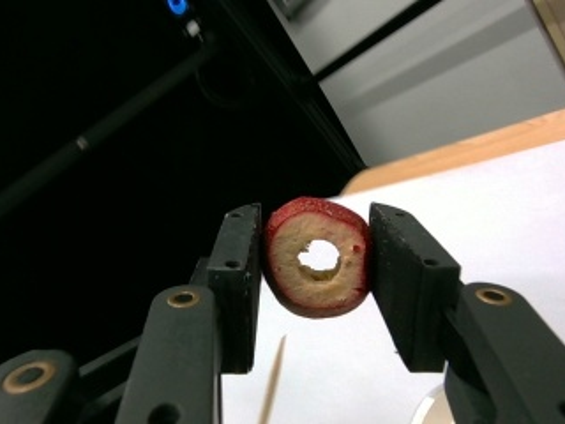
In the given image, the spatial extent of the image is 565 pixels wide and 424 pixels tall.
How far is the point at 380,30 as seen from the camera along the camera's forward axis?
43.99 inches

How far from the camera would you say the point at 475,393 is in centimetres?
6.3

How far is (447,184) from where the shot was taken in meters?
0.402

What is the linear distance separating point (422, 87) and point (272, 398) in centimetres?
138.9

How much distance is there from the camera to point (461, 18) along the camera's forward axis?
1232mm

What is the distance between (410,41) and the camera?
1.371m

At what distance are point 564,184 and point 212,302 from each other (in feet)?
1.050

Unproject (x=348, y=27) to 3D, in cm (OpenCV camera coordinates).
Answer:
(25.4, -70.4, 145.6)

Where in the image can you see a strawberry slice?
(316, 257)

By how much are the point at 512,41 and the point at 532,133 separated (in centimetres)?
101.7

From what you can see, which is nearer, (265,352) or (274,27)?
(265,352)

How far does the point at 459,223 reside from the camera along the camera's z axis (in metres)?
0.340

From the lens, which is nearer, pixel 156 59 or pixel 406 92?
pixel 156 59

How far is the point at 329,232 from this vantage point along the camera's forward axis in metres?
0.084

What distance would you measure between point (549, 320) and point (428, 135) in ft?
4.755

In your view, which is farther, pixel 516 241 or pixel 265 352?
pixel 265 352

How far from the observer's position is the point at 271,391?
33.7cm

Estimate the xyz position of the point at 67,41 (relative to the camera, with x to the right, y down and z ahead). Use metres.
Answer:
(-0.663, -0.528, 1.181)
